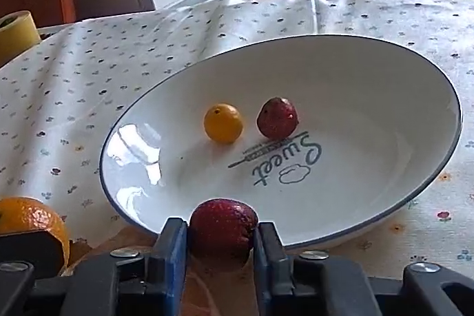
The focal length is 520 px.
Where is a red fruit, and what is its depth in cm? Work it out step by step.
Location: (275, 121)
Edges: (265, 135), (290, 102)
Apparent span = sqrt((290 - 265)^2 + (135 - 102)^2) = 41 px
Real span: about 2.6 cm
Depth = focal length * real span / apparent span = 520 * 2.6 / 41 = 33.0 cm
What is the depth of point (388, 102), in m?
0.308
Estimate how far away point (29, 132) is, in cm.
41.2
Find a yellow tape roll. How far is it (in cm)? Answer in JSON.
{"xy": [11, 34], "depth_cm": 60.0}
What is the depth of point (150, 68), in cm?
48.5
